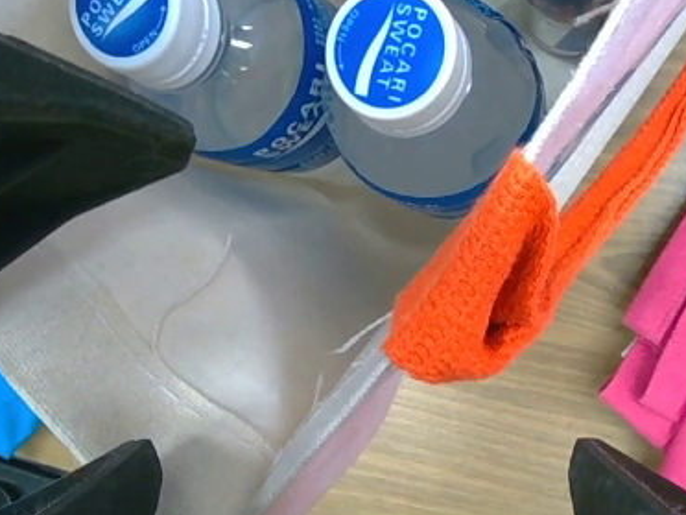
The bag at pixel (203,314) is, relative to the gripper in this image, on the left.
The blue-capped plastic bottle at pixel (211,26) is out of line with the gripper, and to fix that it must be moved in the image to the right.
